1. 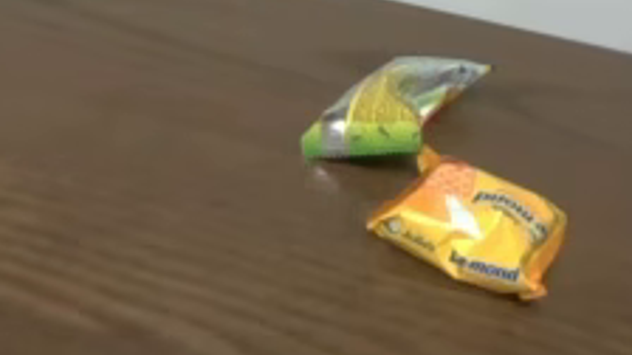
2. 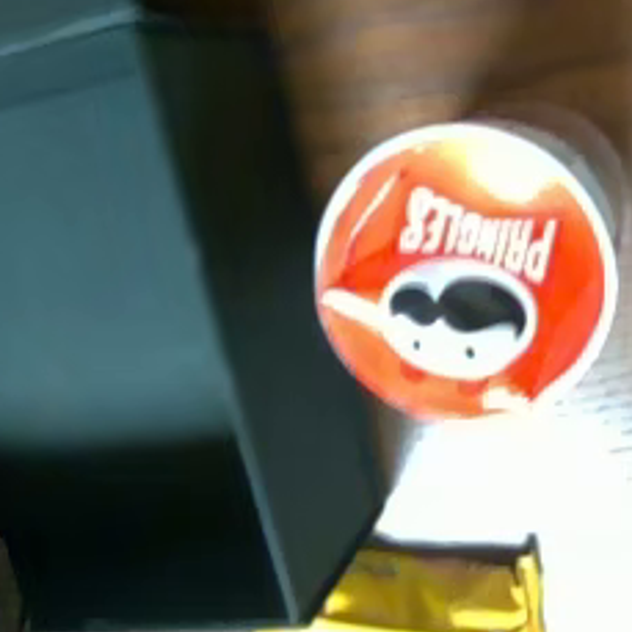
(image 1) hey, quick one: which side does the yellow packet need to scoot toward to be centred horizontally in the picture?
left
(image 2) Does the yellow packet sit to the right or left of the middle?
right
